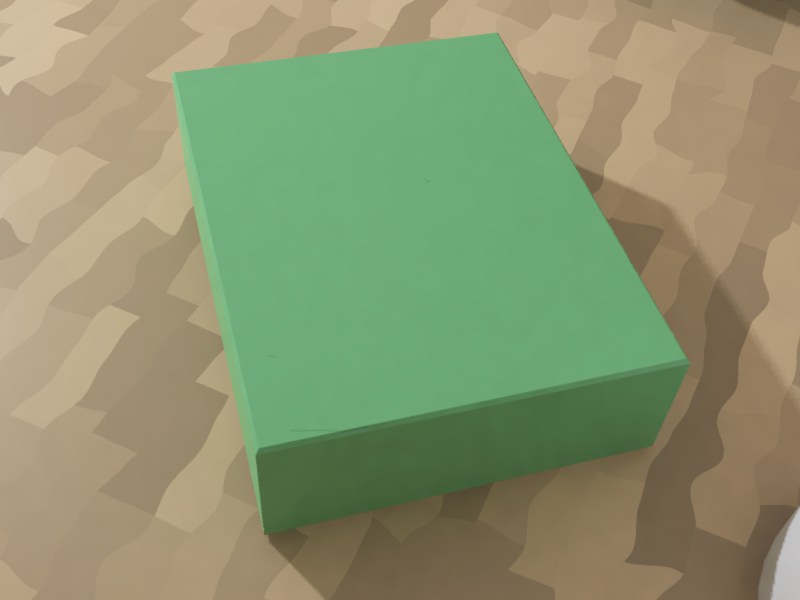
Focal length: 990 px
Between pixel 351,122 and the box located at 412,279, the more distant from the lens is pixel 351,122.
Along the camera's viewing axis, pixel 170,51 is 0.297 m out.
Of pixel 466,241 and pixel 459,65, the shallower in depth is pixel 466,241.
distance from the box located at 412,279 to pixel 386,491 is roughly 0.043 m
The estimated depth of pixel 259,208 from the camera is 0.211 m.
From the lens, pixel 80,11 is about 0.308 m away.
